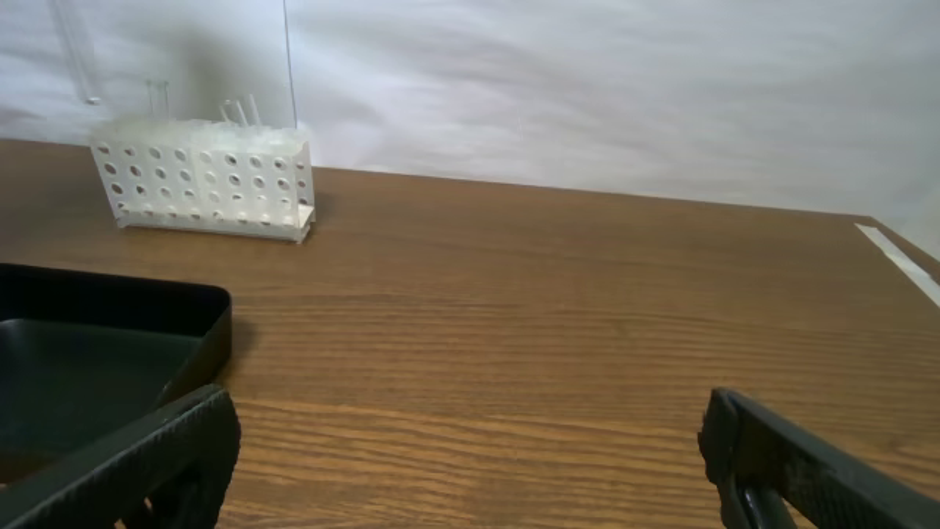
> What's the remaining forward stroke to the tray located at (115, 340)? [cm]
Around 19.2 cm.
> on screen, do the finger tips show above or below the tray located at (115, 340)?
Below.
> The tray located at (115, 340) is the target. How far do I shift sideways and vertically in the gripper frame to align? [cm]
Left by 25.0 cm; down by 12.8 cm.
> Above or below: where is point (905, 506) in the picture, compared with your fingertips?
Below.
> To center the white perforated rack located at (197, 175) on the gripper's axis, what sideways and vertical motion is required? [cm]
Left by 25.0 cm; down by 5.7 cm.
